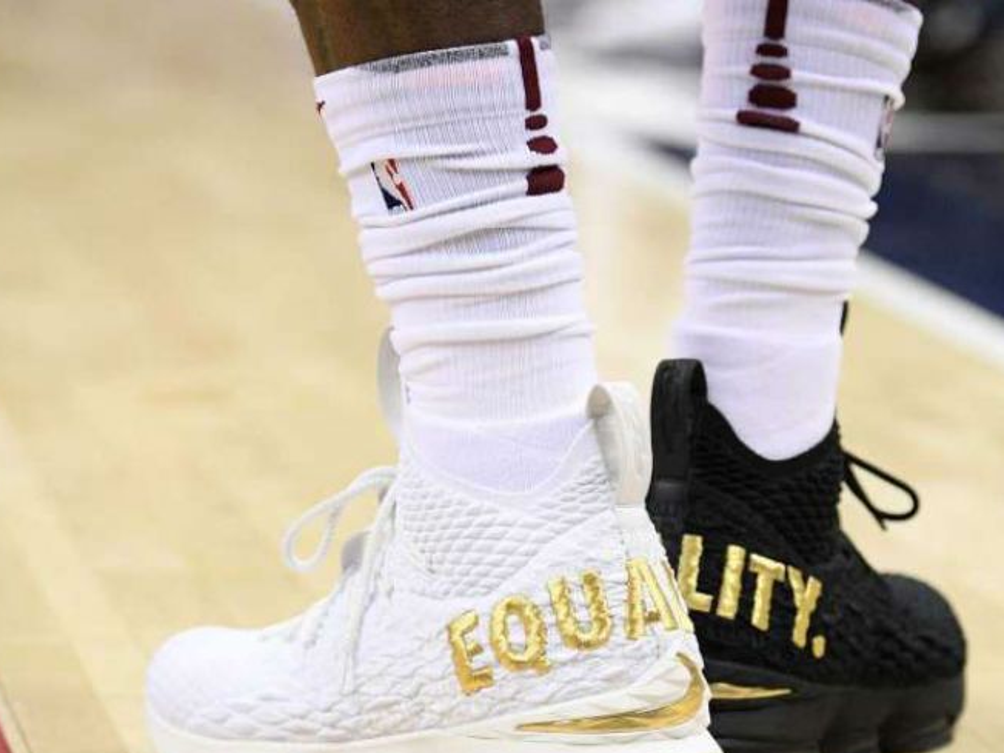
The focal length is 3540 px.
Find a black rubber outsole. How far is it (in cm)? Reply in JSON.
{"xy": [819, 726], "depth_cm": 199.7}
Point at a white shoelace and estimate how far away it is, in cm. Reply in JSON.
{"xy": [348, 576], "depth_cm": 192.6}
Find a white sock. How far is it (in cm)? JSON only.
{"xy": [471, 251], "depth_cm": 180.4}
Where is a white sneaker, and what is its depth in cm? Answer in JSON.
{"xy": [462, 662], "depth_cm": 183.7}
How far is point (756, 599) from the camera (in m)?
1.959
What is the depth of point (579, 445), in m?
1.836
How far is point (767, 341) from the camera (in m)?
1.975
